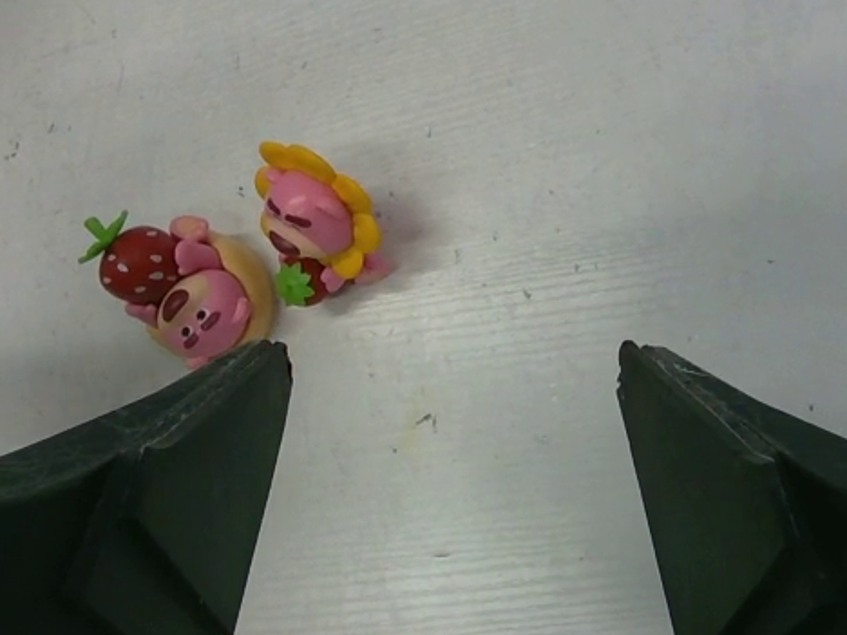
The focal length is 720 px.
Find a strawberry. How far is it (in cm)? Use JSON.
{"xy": [136, 270], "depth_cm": 26.6}
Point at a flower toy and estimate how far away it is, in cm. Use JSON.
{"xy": [321, 225], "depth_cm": 24.8}
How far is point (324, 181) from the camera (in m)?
0.25
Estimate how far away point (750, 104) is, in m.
0.26
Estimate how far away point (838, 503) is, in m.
0.07
